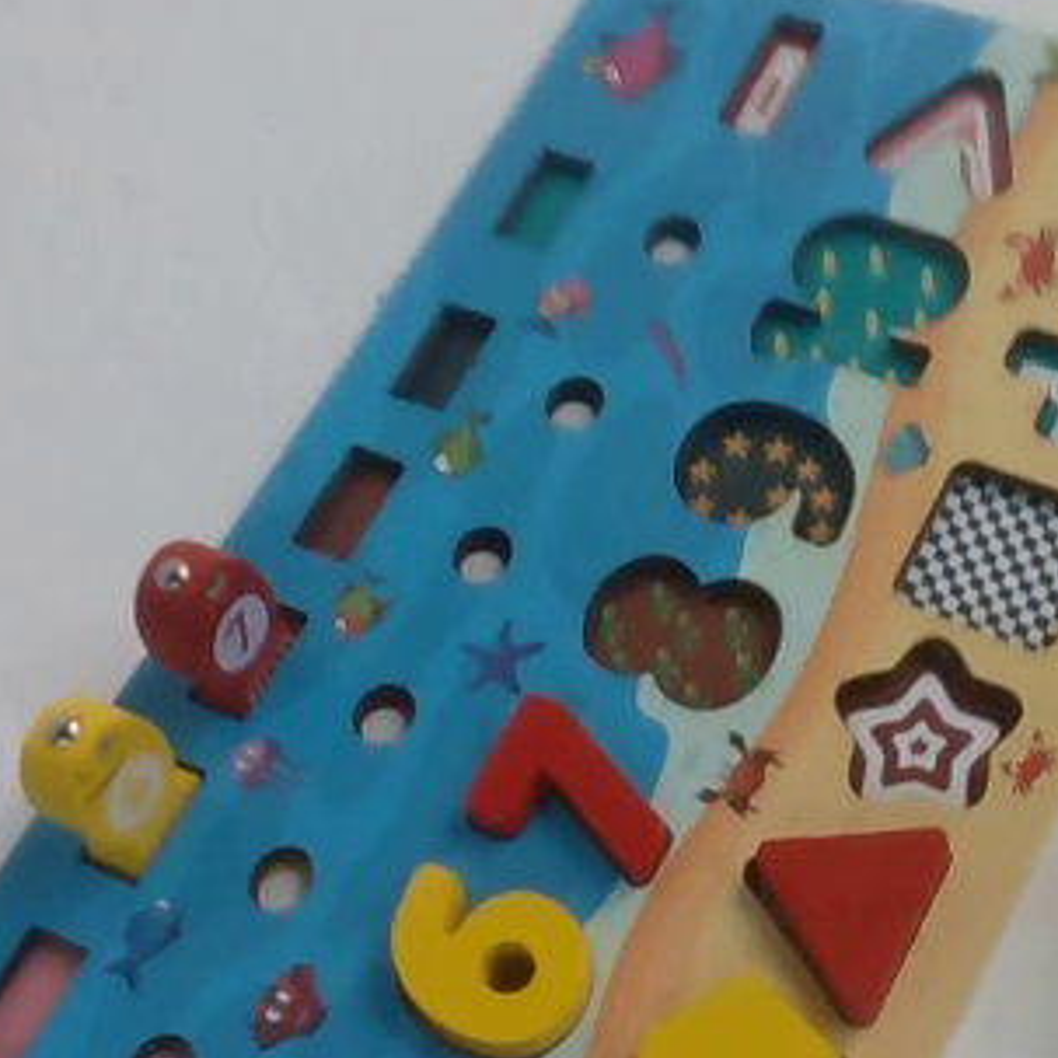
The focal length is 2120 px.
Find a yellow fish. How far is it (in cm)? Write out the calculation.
Pixel: (113, 776)
Endpoints: (63, 827), (152, 724)
Size in pixels = √((152 − 63)² + (827 − 724)²) = 136 px
Real size ≈ 2.4 cm
Distance = focal length × real size ÷ size in pixels = 2120 × 2.4 ÷ 136 = 37.4 cm
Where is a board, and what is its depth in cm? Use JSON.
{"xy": [630, 144], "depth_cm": 48.2}
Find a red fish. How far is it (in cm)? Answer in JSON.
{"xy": [218, 623], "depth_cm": 39.8}
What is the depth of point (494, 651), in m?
0.415
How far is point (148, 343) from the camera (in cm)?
47.3
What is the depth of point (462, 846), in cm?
39.3
